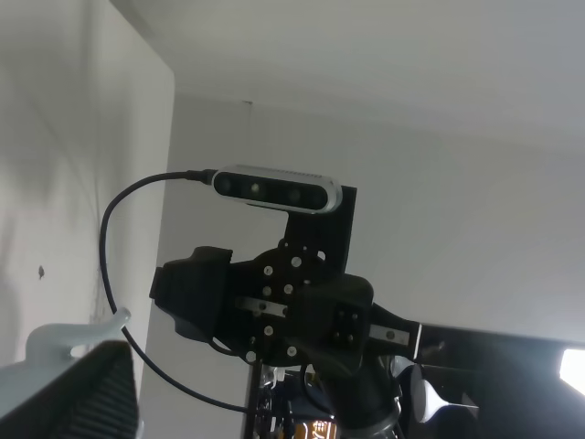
(1) Determine whether pixel (485, 125) is positioned farther from the camera than pixel (113, 76). Return a boolean.
Solution: True
(2) Give me the depth of pixel (39, 360). [millimeters] Digits only.
Solution: 305
(3) I need to know which is nearer the camera, pixel (483, 45) or pixel (545, 272).
Solution: pixel (483, 45)
